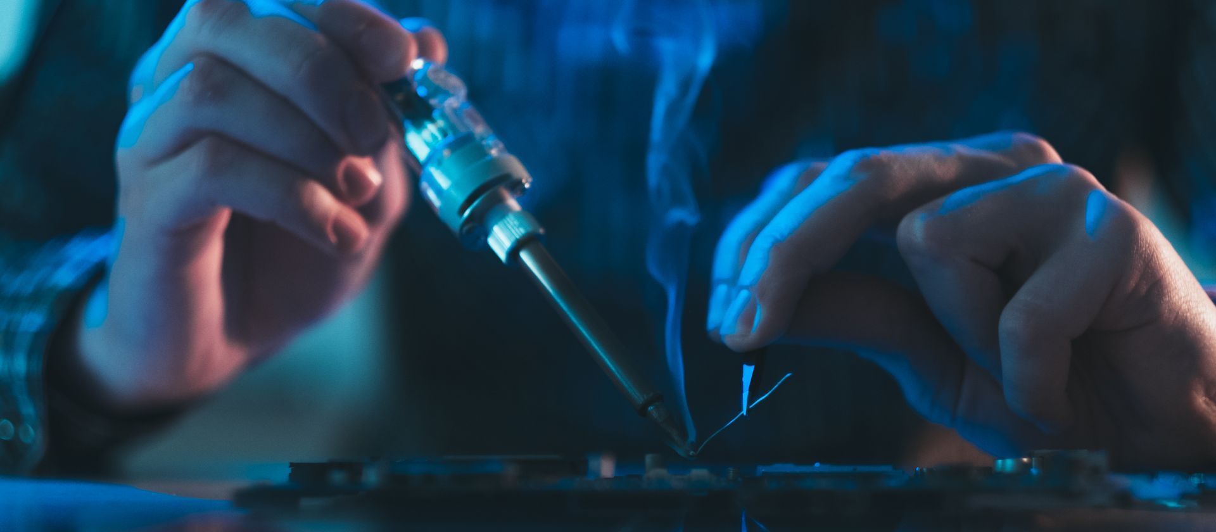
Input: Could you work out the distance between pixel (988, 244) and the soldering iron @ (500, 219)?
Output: about 0.155m
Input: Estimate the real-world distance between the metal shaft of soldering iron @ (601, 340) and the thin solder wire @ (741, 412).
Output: about 0.065m
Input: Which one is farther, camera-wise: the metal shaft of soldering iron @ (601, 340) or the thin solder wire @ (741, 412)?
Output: the thin solder wire
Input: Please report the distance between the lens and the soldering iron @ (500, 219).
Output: about 0.238m
